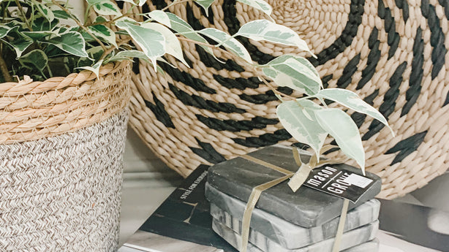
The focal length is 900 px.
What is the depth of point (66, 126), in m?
0.628
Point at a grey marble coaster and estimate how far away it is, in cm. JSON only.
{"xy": [281, 193], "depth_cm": 68.2}
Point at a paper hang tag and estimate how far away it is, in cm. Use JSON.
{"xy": [338, 182], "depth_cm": 69.7}
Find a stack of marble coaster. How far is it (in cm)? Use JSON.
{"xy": [295, 214], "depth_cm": 66.0}
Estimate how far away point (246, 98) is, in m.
0.853
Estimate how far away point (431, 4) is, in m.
0.794
